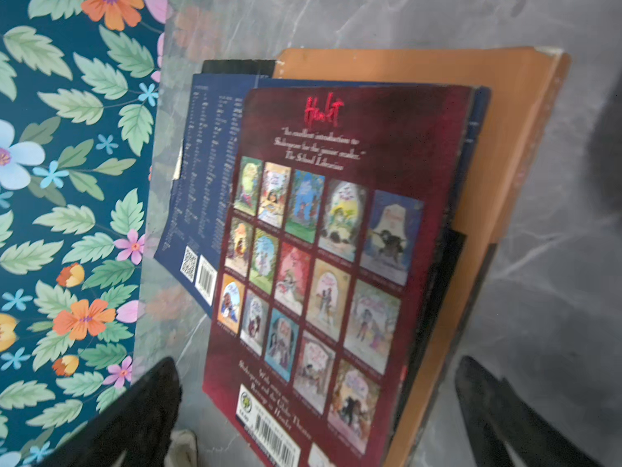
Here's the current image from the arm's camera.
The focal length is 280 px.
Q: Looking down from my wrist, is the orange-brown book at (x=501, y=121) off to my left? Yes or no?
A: No.
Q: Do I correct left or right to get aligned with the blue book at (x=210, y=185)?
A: left
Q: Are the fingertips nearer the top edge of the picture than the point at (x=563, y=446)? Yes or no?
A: Yes.
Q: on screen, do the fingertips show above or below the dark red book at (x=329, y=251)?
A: Below.
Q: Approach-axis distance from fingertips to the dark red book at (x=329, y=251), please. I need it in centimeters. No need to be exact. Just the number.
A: 5
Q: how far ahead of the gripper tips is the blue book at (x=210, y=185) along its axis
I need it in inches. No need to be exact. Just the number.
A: 6
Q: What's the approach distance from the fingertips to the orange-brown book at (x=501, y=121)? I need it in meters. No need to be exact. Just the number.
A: 0.04
